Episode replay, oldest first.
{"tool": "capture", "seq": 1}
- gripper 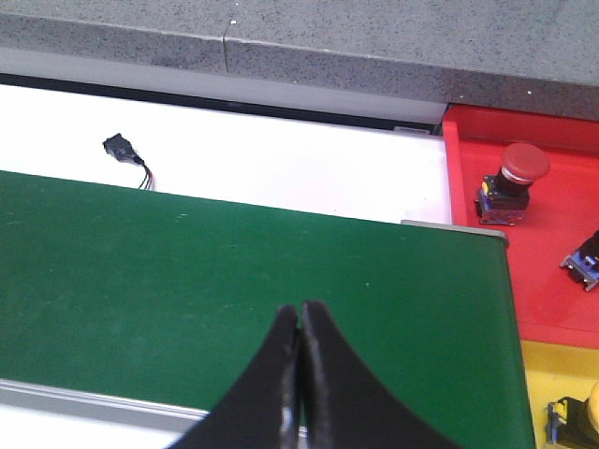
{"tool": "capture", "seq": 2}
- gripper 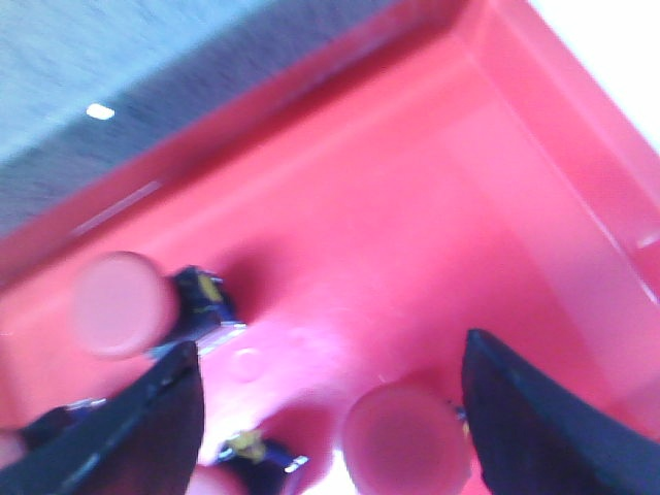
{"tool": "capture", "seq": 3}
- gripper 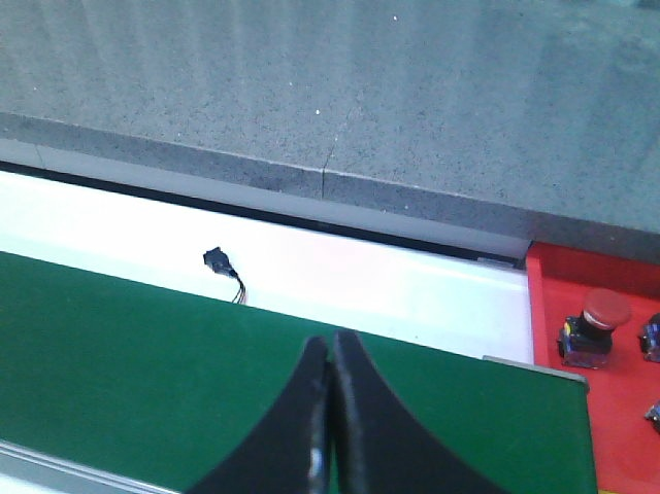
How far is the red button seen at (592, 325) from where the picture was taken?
Roughly 42 centimeters from the viewpoint.
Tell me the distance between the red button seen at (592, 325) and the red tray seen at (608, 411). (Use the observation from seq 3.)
The distance is about 7 centimeters.
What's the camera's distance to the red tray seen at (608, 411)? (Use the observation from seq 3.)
Maybe 42 centimeters.
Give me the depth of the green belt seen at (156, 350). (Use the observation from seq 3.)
Close to 38 centimeters.
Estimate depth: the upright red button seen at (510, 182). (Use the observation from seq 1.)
Roughly 37 centimeters from the viewpoint.
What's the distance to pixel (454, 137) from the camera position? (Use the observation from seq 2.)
24 centimeters from the camera.
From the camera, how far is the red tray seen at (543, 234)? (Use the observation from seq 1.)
I'd estimate 41 centimeters.
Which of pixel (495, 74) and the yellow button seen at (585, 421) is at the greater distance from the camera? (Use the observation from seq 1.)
Pixel (495, 74) is further away.
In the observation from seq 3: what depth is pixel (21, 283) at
About 42 centimeters.
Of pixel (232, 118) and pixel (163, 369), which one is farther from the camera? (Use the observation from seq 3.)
Pixel (232, 118), it's more distant.
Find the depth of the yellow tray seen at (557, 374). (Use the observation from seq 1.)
Its depth is about 33 centimeters.
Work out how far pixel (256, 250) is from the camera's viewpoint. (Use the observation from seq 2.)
Roughly 25 centimeters.
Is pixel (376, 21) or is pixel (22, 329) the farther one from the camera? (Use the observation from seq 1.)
Pixel (376, 21) lies farther out.
